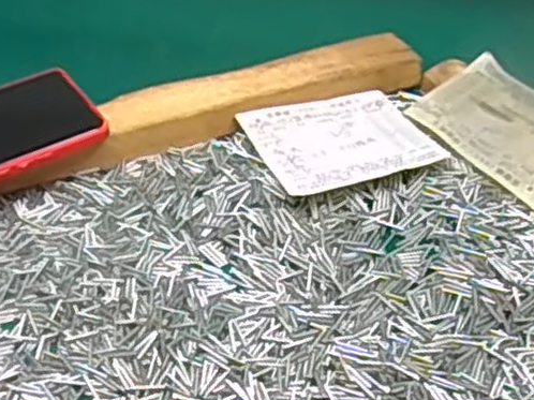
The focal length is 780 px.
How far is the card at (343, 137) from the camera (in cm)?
49.9
